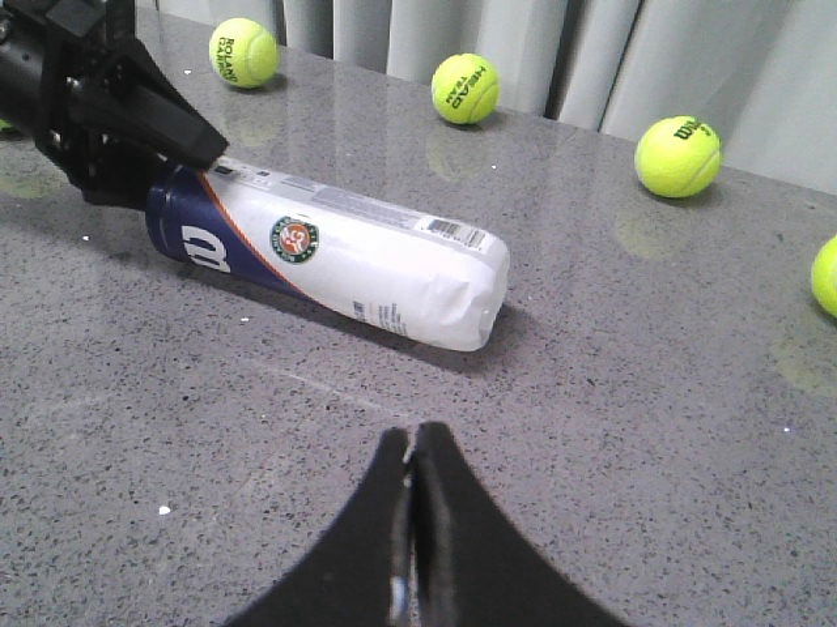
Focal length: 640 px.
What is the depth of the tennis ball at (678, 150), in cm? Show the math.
Physical span ≈ 6.6 cm
Opposite edges: (678, 116), (678, 197)
Apparent span = 197 − 116 = 81 px
Distance from the camera = focal length × physical span / apparent span = 640 × 6.6 / 81 = 52.1 cm
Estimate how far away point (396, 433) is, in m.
0.107
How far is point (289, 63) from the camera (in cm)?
73.3
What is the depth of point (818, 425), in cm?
36.3
